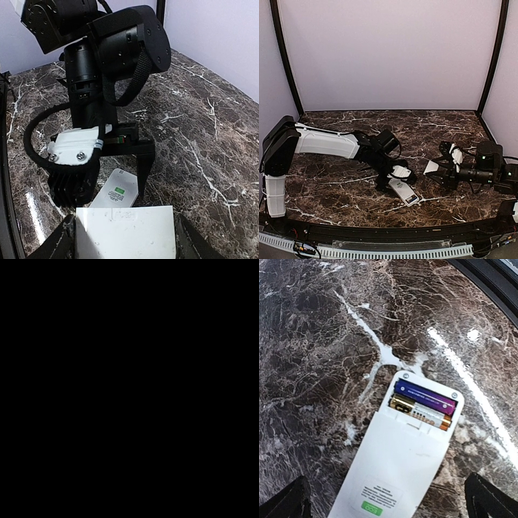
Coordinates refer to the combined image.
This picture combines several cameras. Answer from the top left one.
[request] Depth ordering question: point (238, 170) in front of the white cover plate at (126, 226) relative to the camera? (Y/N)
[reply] N
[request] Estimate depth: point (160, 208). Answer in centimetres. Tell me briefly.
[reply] Looking through the camera, point (160, 208) is about 9.5 cm away.
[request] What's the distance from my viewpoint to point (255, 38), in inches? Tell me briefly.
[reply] Relative to the camera, point (255, 38) sits at a depth of 18.0 in.
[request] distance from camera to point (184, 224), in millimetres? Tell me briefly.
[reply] Relative to the camera, point (184, 224) sits at a depth of 86 mm.
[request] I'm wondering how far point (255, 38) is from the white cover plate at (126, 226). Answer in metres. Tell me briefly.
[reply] Taking depth into account, the white cover plate at (126, 226) and point (255, 38) are 0.651 m apart.
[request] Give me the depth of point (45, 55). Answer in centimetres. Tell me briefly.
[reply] The distance between the lens and point (45, 55) is 64.5 cm.
